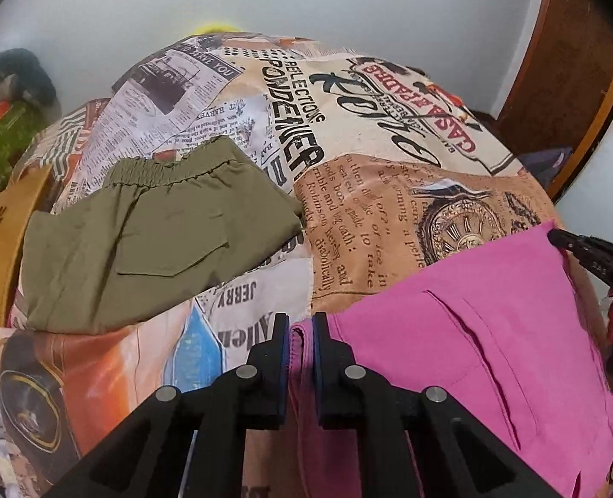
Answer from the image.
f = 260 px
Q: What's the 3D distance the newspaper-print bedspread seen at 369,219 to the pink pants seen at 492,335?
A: Somewhere around 4.4 inches.
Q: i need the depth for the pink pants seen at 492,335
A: It's about 4.6 inches away.
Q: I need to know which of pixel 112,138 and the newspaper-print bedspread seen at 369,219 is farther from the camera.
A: I'd go with pixel 112,138.
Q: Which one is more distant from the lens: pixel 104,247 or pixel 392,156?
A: Pixel 392,156, by depth.
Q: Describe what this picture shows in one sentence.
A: Black gripper fingers hold a bright pink garment over a bed covered with a printed spread, where a folded olive-green garment also lies, while another dark gripper holds the pink garment at the right edge.
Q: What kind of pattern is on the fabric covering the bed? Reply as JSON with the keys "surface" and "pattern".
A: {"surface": "bed cover", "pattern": "collage of newspaper-style print and lettering"}
